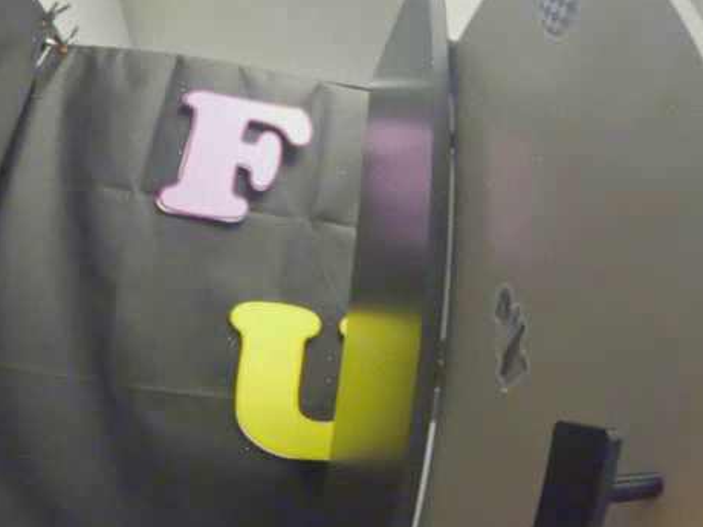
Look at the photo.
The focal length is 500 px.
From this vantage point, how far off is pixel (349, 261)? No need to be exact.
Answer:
1033 millimeters.
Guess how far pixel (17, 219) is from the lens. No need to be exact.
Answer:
795 millimeters.
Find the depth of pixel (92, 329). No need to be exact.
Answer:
789 millimeters.
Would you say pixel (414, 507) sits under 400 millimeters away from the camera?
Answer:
Yep.
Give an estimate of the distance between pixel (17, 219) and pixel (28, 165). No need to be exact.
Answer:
143 millimeters.
